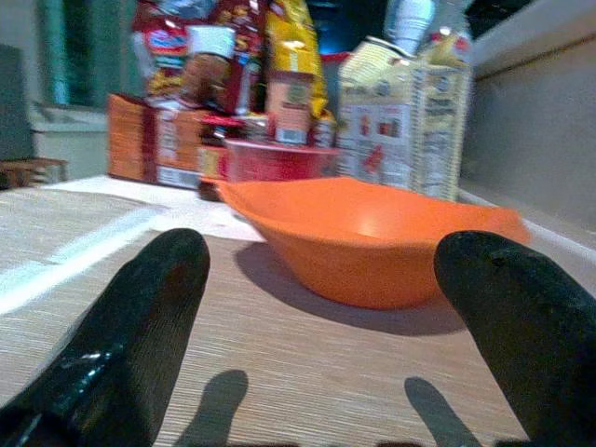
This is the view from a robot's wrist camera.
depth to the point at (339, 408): 137mm
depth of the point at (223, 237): 327mm
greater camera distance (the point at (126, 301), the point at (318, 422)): the point at (318, 422)
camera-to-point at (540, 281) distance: 69mm
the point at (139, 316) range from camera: 64mm
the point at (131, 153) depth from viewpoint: 522mm
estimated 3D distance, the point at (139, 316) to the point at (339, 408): 99mm
